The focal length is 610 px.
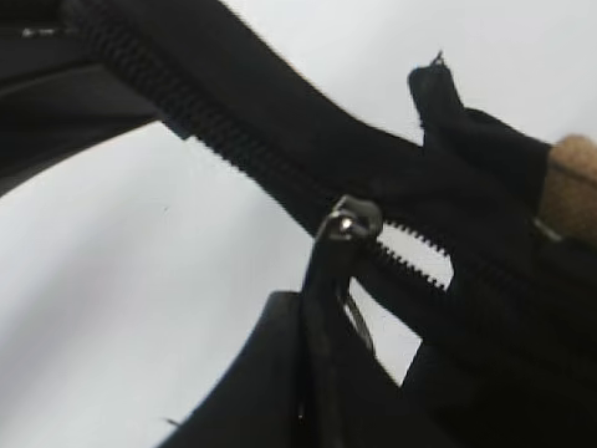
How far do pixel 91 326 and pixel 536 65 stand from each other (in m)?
0.301

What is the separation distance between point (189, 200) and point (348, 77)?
127mm

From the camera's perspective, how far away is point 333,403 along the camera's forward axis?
80 mm

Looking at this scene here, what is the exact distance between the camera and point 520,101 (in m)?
0.335

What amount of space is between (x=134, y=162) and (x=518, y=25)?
260mm

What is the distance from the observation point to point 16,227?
1.413ft

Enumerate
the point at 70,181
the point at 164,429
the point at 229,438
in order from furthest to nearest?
1. the point at 70,181
2. the point at 164,429
3. the point at 229,438

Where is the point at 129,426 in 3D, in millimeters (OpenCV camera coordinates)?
(-91, 109, 335)

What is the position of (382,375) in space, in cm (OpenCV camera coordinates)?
(1.2, 2.2, 8.7)

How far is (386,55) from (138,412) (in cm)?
25.6

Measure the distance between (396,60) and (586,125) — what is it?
0.119 metres

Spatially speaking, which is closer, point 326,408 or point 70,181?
point 326,408

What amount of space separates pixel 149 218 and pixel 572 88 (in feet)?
0.857

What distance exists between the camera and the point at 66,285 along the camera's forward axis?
393 millimetres

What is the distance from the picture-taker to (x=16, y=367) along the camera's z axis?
1.242 feet

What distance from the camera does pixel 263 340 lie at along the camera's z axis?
0.317 ft

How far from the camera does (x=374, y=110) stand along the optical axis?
14.44 inches

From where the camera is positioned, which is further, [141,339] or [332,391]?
[141,339]

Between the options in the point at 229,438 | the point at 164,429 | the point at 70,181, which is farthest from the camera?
the point at 70,181

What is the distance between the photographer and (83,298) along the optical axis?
0.384 m

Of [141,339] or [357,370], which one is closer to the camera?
[357,370]

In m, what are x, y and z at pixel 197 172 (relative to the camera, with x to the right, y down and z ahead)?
(-0.066, -0.034, 0.396)

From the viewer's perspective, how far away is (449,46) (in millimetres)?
368
